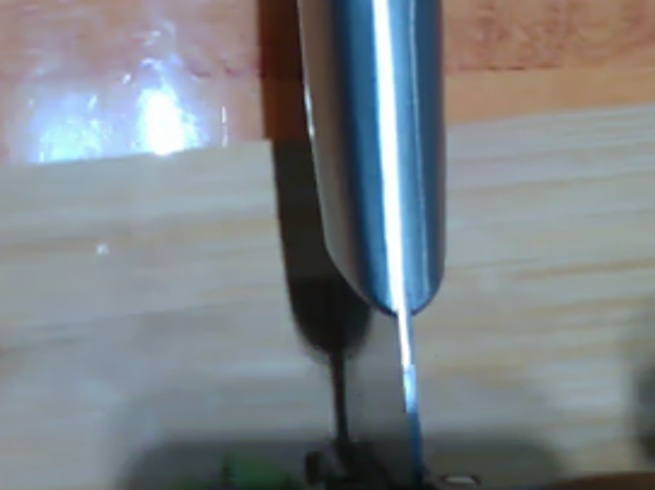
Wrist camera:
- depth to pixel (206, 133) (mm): 262
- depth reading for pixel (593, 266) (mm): 258
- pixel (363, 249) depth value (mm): 186
